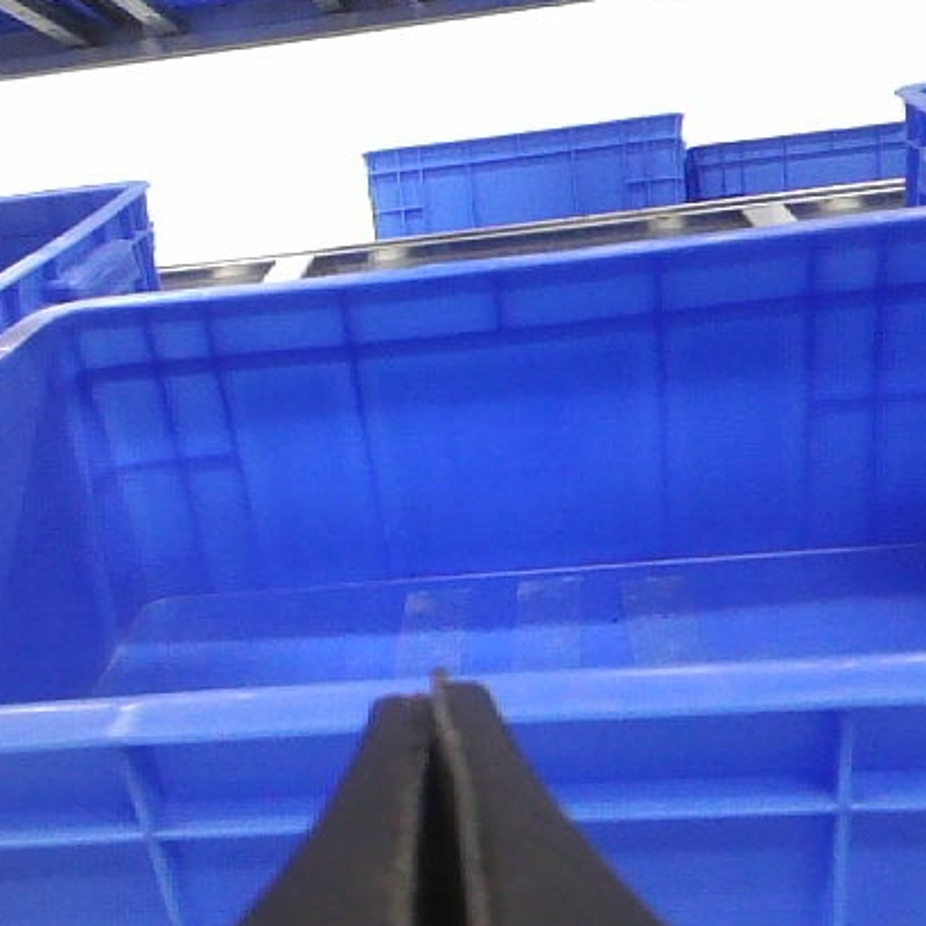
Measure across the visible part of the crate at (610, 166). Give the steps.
Physical span ≈ 39.7 cm
Edges: (370, 197), (684, 157)
Span in pixels = √((684 − 370)² + (197 − 157)²) = 317 px
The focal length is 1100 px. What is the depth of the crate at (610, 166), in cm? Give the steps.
Distance from the camera = focal length × physical span ÷ span in pixels = 1100 × 39.7 ÷ 317 = 137.8 cm
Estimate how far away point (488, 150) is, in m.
1.398
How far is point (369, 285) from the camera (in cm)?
48.5
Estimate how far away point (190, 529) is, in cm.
54.3
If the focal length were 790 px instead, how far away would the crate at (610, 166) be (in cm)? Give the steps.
Distance from the camera = focal length × physical span ÷ span in pixels = 790 × 39.7 ÷ 317 = 98.9 cm
